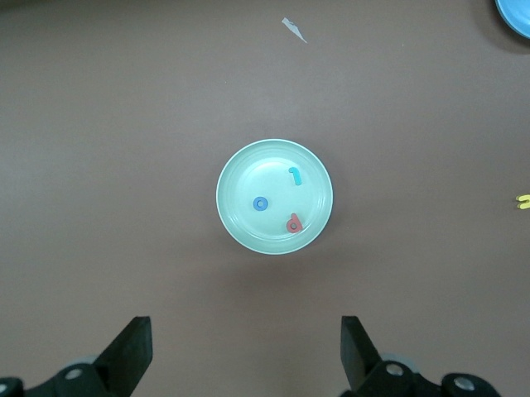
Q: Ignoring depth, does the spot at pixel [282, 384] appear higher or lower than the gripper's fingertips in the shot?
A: lower
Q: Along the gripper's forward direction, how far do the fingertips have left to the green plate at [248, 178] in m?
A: 0.405 meters
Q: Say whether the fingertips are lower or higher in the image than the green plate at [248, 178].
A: lower
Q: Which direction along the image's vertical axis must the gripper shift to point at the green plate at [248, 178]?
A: up
